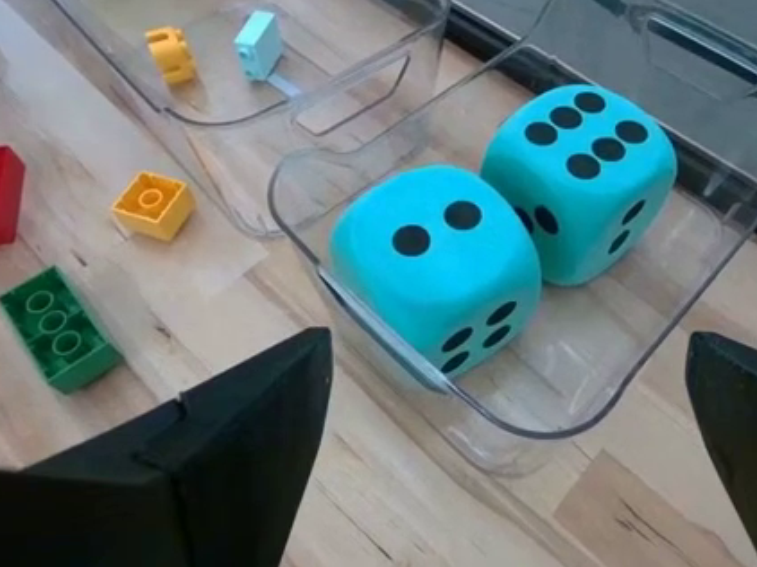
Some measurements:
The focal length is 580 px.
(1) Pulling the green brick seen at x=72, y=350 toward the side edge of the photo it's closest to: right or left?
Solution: left
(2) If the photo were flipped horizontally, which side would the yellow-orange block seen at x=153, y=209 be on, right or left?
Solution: right
